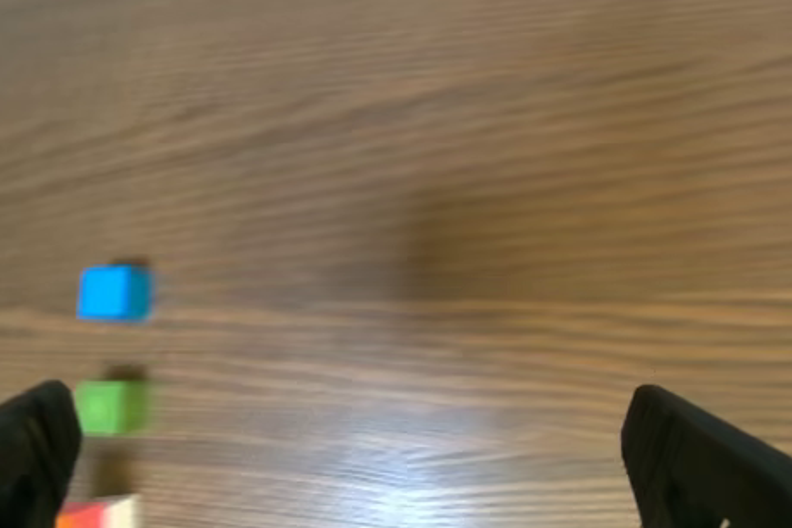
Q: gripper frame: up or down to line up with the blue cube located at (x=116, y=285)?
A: down
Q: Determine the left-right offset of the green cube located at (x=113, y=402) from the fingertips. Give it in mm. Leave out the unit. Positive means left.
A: 130
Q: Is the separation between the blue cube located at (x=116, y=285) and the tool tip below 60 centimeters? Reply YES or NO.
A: YES
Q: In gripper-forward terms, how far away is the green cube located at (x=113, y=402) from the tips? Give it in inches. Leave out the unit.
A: 5.8
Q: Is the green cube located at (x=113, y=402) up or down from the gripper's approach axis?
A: down
